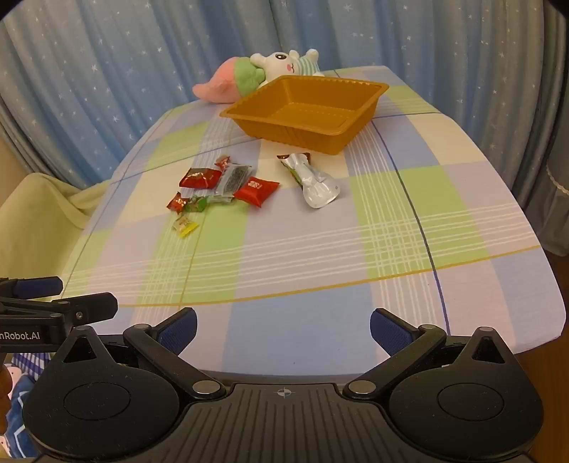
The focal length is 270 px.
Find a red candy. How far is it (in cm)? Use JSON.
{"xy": [255, 190], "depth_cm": 36.2}
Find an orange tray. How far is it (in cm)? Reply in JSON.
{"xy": [317, 113], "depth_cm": 51.6}
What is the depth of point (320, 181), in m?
0.351
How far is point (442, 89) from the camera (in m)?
0.769
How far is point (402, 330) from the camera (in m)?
0.098
